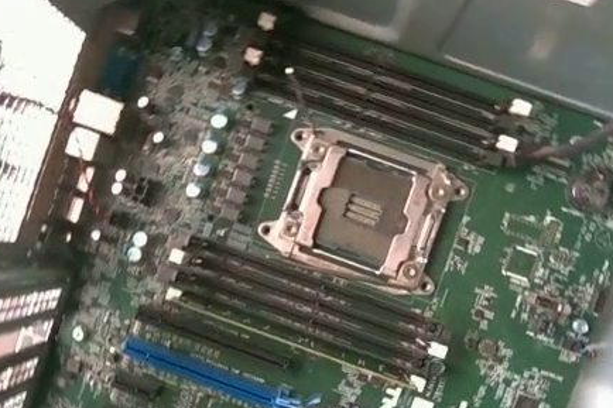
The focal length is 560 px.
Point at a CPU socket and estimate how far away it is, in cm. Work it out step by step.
Pixel: (367, 204)
Endpoints: (291, 187), (434, 235)
Apparent size = sqrt((434 - 291)**2 + (235 - 187)**2) = 151 px
Actual size ~ 8.3 cm
Depth = focal length * actual size / apparent size = 560 * 8.3 / 151 = 30.8 cm
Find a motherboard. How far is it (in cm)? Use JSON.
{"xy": [322, 226], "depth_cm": 31.0}
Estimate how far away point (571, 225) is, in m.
0.306
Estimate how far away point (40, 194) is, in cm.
28.9
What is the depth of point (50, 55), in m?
0.259
